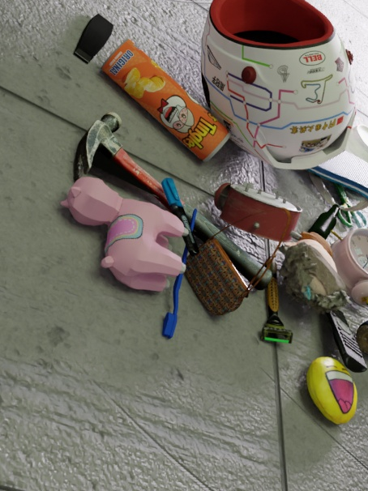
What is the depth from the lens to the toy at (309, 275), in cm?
111.1
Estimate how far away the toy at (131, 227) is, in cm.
90.7
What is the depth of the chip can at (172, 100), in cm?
113.1
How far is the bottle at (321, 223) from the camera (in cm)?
126.4
